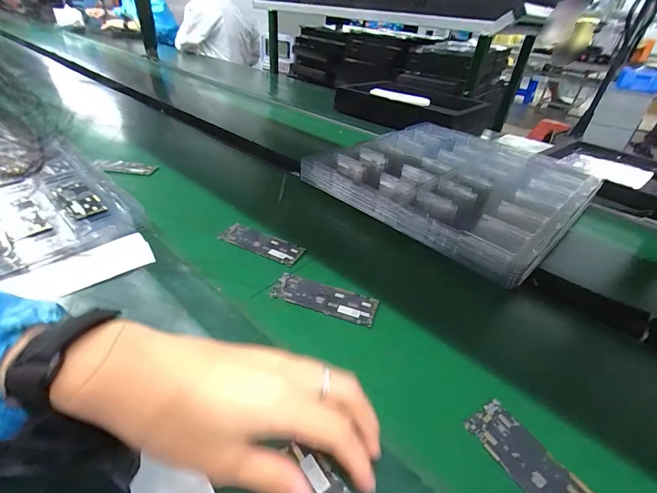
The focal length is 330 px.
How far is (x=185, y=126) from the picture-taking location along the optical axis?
899 millimetres

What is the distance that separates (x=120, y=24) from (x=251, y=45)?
0.81 meters

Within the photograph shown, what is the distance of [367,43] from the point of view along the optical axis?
1249 millimetres

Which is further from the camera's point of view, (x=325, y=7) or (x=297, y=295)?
(x=325, y=7)

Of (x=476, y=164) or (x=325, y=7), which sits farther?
(x=325, y=7)

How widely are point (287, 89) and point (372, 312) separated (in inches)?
65.34

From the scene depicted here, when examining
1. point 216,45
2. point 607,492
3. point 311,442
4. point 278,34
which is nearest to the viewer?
point 311,442

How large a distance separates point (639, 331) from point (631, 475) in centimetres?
17.5

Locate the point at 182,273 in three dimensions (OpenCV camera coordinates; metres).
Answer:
(-0.178, 0.033, 0.404)

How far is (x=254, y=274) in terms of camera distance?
0.42 meters

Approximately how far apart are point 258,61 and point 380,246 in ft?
6.95

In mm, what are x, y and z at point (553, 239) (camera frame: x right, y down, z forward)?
(312, -9, 460)

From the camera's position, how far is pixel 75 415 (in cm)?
17.8

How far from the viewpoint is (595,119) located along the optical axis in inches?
82.68

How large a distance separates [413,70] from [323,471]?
1184 mm

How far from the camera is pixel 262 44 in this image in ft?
6.77

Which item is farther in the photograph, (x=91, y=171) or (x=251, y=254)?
(x=91, y=171)

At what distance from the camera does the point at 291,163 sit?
0.72m

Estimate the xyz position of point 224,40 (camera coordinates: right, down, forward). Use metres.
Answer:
(-0.724, -1.433, 2.300)

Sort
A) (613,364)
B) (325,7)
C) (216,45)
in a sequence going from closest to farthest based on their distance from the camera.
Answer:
(613,364) → (325,7) → (216,45)

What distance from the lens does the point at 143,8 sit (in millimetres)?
1535

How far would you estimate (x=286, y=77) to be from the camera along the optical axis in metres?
1.71
